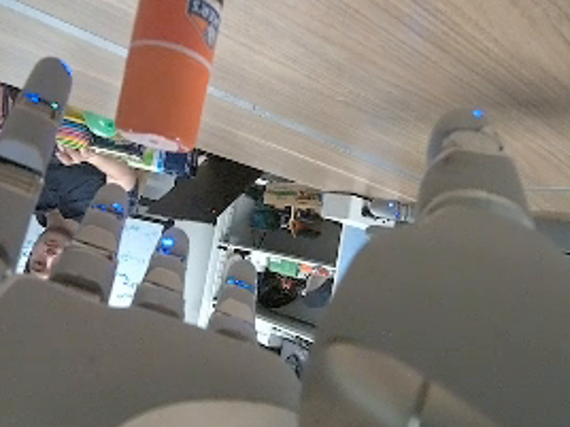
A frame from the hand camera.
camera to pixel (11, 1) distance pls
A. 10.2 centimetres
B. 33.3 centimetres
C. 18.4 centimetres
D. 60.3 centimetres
B. 33.3 centimetres
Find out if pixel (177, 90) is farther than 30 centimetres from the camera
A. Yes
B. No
B. No
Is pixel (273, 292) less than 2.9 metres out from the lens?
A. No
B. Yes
B. Yes
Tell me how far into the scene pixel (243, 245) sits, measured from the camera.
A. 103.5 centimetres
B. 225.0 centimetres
B. 225.0 centimetres
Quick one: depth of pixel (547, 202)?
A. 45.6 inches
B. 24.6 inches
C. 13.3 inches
B. 24.6 inches
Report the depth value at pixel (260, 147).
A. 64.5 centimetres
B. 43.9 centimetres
A. 64.5 centimetres
